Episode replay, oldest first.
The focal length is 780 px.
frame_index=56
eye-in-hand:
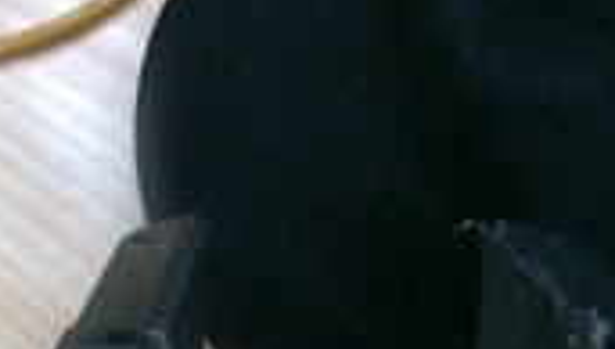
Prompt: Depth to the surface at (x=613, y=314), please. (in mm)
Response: Maybe 77 mm.

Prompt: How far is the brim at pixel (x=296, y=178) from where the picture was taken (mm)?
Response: Estimated at 175 mm.

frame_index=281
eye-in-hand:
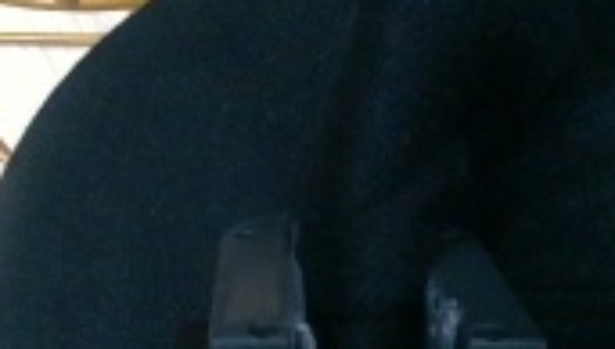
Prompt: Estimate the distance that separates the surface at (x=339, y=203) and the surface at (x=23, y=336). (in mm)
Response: Around 74 mm.

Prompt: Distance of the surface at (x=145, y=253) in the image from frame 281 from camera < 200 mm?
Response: Yes.

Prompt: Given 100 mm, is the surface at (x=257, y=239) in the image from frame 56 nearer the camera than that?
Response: No.

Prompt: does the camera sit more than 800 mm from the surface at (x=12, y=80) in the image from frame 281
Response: No.

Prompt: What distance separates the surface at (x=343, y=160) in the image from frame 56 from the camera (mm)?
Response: 176 mm or so.

